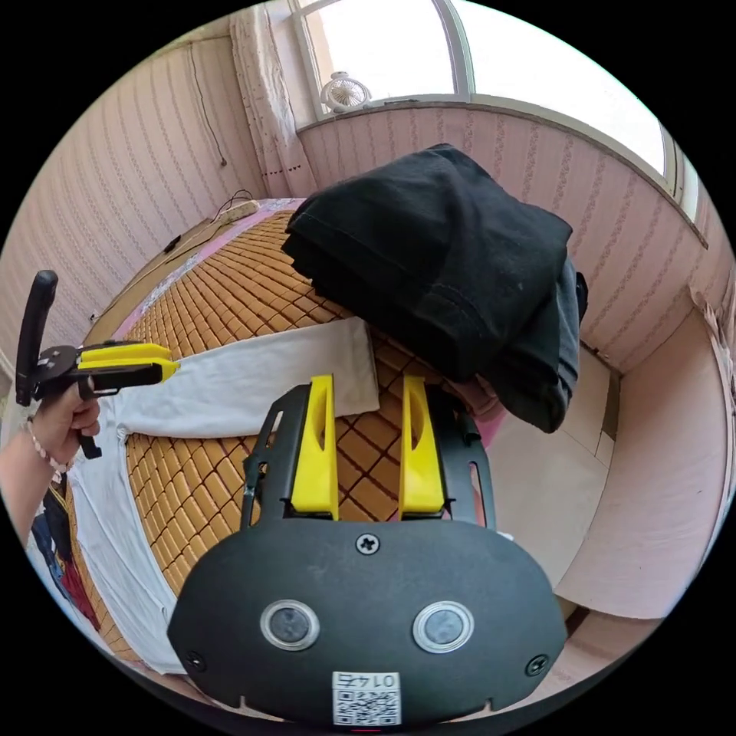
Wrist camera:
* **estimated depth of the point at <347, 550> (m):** 0.042
